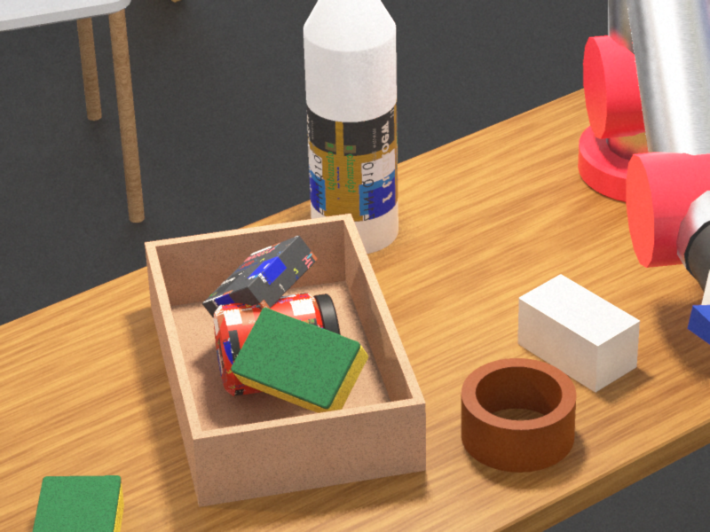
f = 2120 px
Prompt: The box located at (264, 276) — depth (cm)?
Response: 191 cm

Prompt: In this photo, does the sponge located at (299, 362) lie less than 300 cm from the point the shot was taken from? Yes or no?
Response: Yes

Prompt: How far is the spot at pixel (146, 17) beyond the spot at pixel (696, 297) as seen from the camera (cm)?
Response: 245 cm

